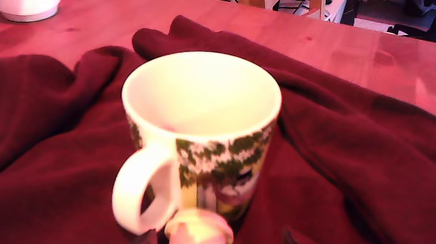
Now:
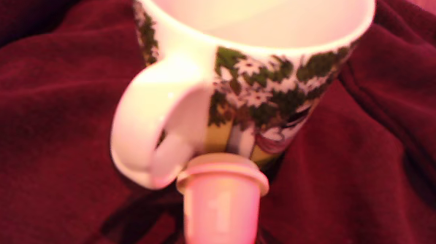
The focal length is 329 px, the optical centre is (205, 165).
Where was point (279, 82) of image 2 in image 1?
[219, 156]
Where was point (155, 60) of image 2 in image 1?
[141, 147]
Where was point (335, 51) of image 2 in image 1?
[251, 134]
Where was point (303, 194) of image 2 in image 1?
[264, 235]
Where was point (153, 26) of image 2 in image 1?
[137, 129]
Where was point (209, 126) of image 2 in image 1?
[181, 188]
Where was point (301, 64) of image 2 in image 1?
[229, 144]
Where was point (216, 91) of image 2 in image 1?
[181, 164]
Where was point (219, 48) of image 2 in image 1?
[176, 139]
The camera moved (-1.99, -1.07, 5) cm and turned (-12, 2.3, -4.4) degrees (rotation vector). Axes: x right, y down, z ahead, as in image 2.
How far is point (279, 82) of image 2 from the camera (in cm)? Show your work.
Same point in image 1: (219, 156)
Lens distortion: small
With the camera's turn undone = (219, 156) rotated by (12, -2.3, 4.4) degrees = (209, 86)
Disparity in x = 209 - 279 = -70 px
Pixels from centre = 209 - 205 = 4 px
Depth = (focal length × move right - pixels from centre × move ahead) / disparity = (329 × (-1.99) - 4 × 5) / (-70) = (-654.71 - 20) / (-70) = -674.71 / (-70) = 9.6 cm
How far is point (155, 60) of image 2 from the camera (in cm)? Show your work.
Same point in image 1: (141, 147)
Lens distortion: small
With the camera's turn undone = (141, 147) rotated by (12, -2.3, 4.4) degrees = (129, 70)
Disparity in x = 129 - 155 = -26 px
Pixels from centre = 129 - 205 = -76 px
Depth = (focal length × move right - pixels from centre × move ahead) / disparity = (329 × (-1.99) - (-76) × 5) / (-26) = (-654.71 - (-380)) / (-26) = -274.71 / (-26) = 10.6 cm
